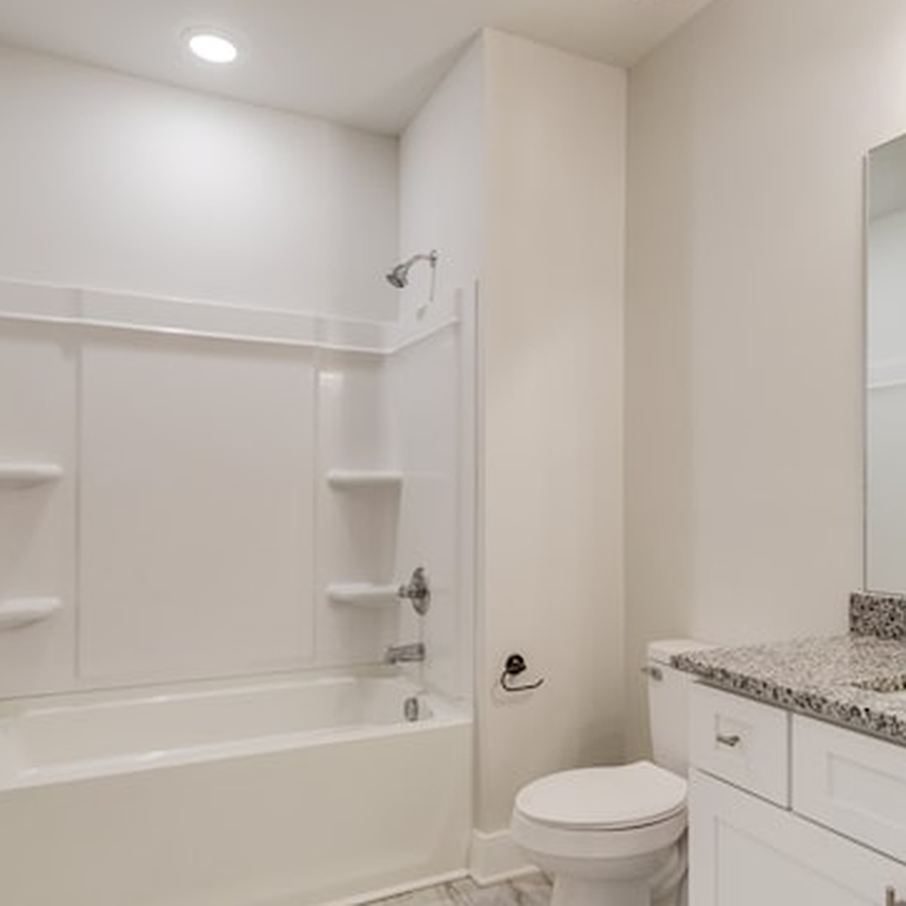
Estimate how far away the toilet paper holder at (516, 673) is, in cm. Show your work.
Opposite edges: (498, 679), (544, 679)
True size ≈ 15.5 cm
Size in pixels = 544 - 498 = 46 px
Focal length ≈ 760 px
Distance = focal length * true size / size in pixels = 760 * 15.5 / 46 = 256.1 cm
